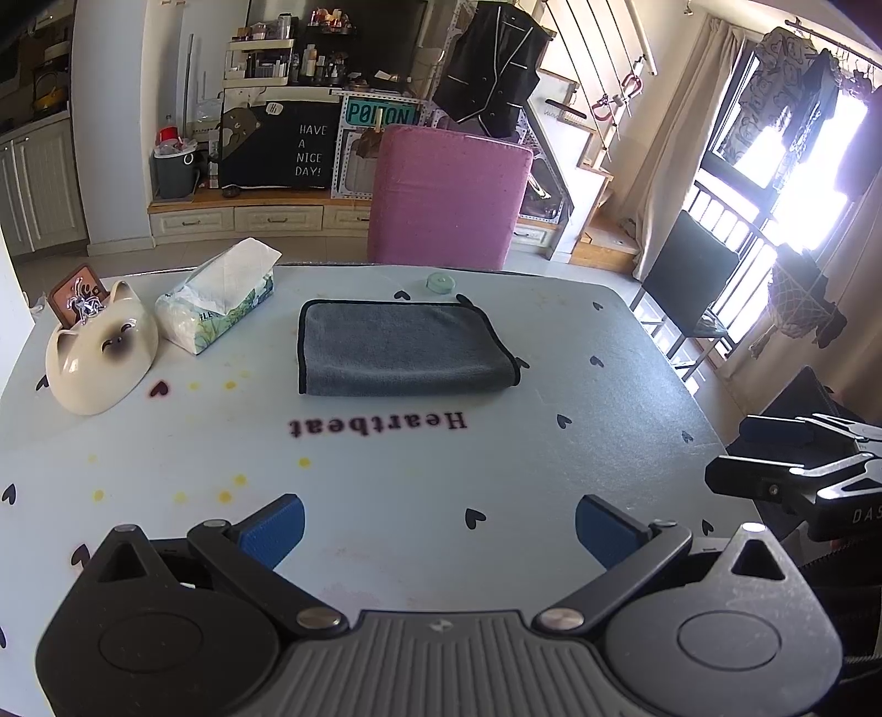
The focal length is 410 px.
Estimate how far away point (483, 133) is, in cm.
174.5
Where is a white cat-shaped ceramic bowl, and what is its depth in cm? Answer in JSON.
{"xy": [96, 362], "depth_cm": 35.3}
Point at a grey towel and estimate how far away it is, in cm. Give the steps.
Position in the image: (353, 347)
Endpoints: (297, 350), (501, 343)
Size in pixels = sqrt((501 - 297)**2 + (350 - 343)**2) = 204 px
Physical size ~ 29.4 cm
Distance = focal length * physical size / size in pixels = 410 * 29.4 / 204 = 59.1 cm
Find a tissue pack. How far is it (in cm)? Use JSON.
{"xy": [231, 284], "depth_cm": 50.5}
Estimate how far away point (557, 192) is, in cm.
215.9
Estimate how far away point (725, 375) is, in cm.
216.9
